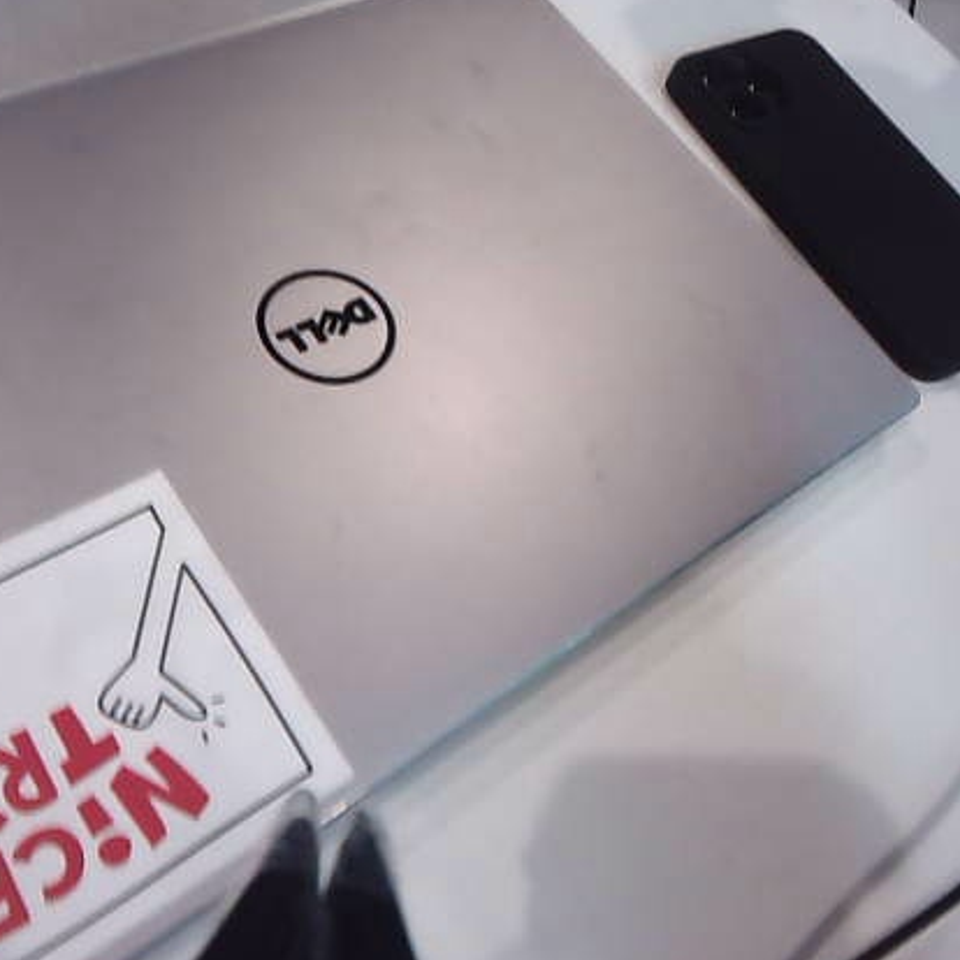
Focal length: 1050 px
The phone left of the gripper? no
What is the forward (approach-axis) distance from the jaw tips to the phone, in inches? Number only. 13.0
